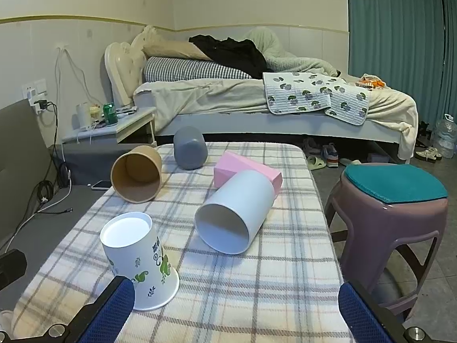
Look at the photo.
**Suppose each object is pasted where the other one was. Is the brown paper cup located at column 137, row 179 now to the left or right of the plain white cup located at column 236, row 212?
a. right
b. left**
a

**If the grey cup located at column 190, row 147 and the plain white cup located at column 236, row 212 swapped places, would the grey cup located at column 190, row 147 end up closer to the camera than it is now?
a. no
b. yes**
b

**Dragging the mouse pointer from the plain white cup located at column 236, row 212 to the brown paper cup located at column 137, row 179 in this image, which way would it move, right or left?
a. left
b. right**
a

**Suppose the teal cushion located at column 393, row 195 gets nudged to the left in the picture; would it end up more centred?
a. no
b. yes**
b

